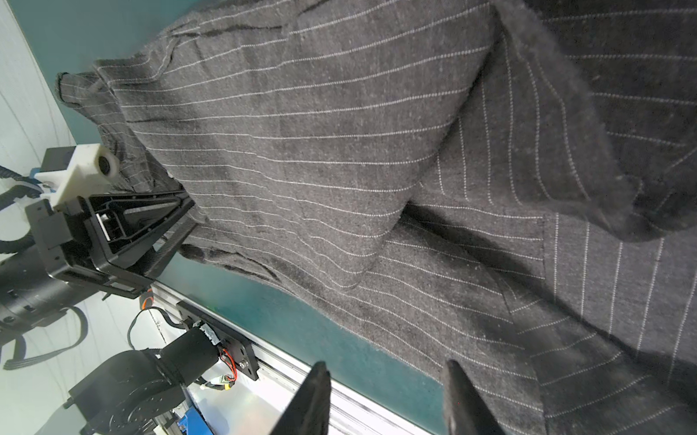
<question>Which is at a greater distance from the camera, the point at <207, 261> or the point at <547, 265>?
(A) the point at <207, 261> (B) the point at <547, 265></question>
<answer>A</answer>
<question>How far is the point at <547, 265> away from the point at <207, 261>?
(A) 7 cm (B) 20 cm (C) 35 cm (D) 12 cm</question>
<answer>C</answer>
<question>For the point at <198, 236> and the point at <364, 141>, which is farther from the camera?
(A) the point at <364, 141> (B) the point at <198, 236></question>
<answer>B</answer>
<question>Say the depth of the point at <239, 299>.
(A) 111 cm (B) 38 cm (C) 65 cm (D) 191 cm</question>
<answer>B</answer>
